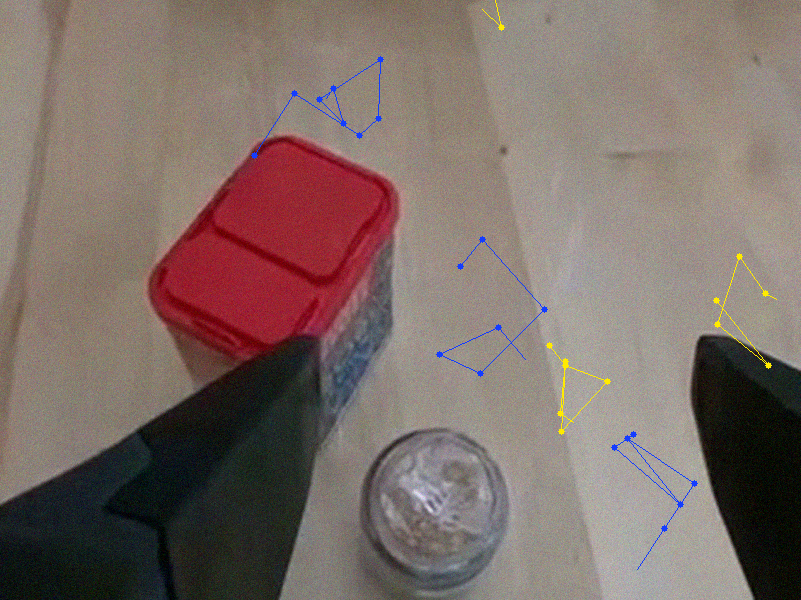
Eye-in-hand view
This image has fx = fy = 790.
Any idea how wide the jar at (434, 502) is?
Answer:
That'd be about 3.8 centimetres.
